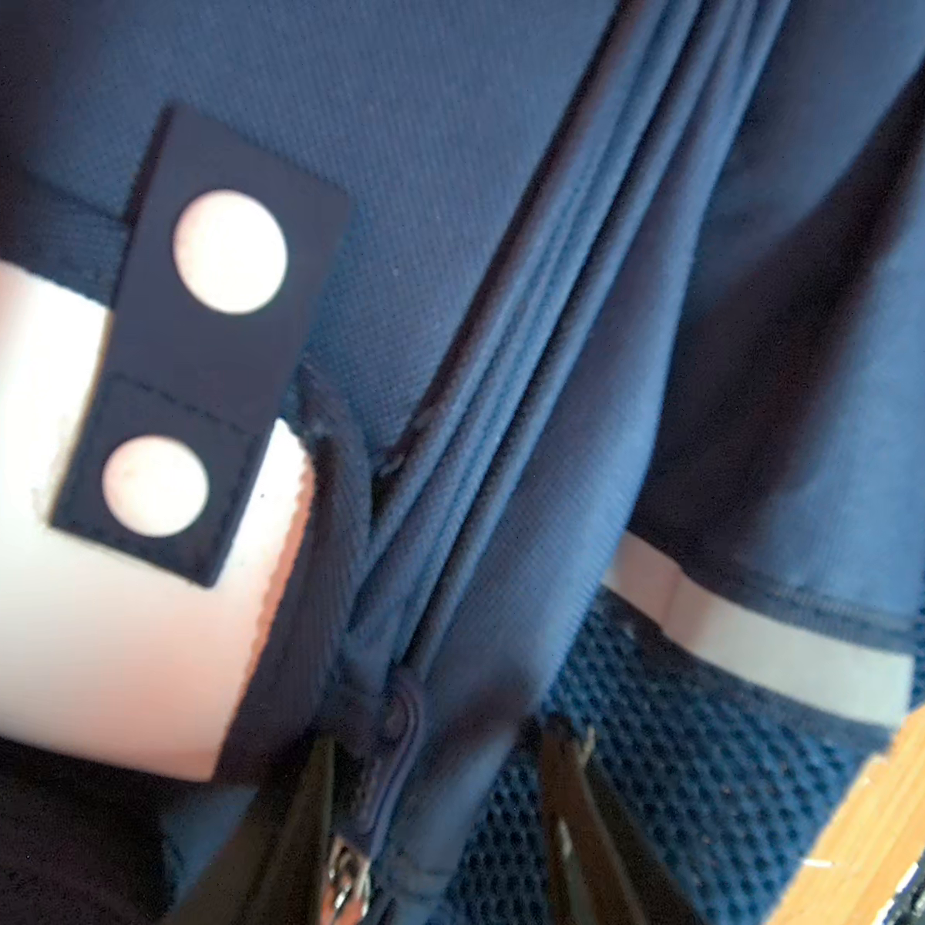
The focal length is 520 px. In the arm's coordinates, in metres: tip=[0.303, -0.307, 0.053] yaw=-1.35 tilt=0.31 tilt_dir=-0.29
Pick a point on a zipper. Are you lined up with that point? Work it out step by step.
Zipper: pixel (361, 830)
Going straight down, the gripper lands at: (427, 746)
Gap right in the picture ≈ -0.012 m
Gap up in the picture ≈ -0.009 m
Picture right, in the arm's axes = (cos(yaw), sin(yaw)) = (cos(-1.35), sin(-1.35)) = (0.219, -0.976)
Picture up, in the arm's axes = (-sin(yaw), cos(yaw)) = (0.976, 0.219)
Move = gap right × picture right + gap up × picture up = -0.012 × (0.219, -0.976) + (-0.009) × (0.976, 0.219) = (-0.011, 0.010) m
New position = tip + move = (0.303, -0.307) + (-0.011, 0.010) = (0.292, -0.297) m
Distance to move = √((-0.011)² + 0.010²) = 0.015 m
Lined up (within 0.02 m)? 0.015 < 0.02, so yes
